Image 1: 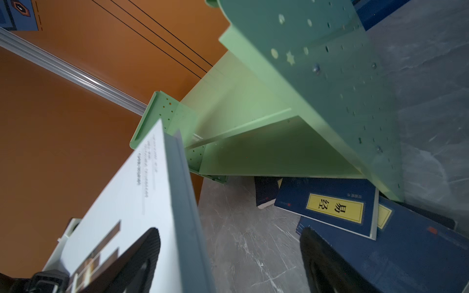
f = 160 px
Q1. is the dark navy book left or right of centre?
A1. right

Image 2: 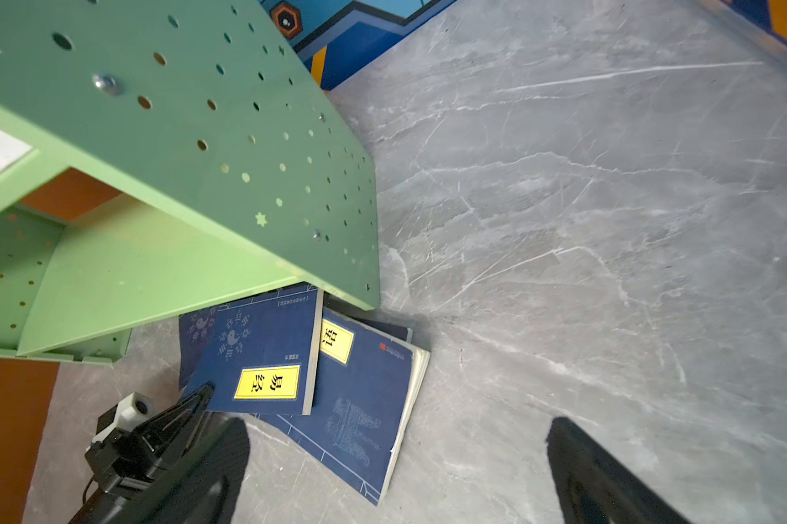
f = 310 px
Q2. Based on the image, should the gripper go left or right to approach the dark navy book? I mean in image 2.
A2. left

